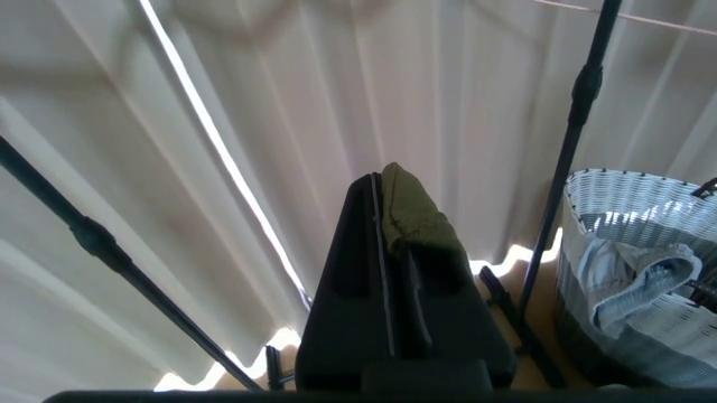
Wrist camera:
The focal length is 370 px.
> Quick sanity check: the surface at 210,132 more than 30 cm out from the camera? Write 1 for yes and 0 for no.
1
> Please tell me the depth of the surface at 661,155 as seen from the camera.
About 100.4 cm from the camera.
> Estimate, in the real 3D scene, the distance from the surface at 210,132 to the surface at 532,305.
I get 101.6 cm.
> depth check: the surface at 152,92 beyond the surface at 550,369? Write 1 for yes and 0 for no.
0
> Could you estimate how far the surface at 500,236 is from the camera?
It's 107.3 cm away.
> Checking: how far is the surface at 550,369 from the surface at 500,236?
Roughly 37.4 cm in a straight line.
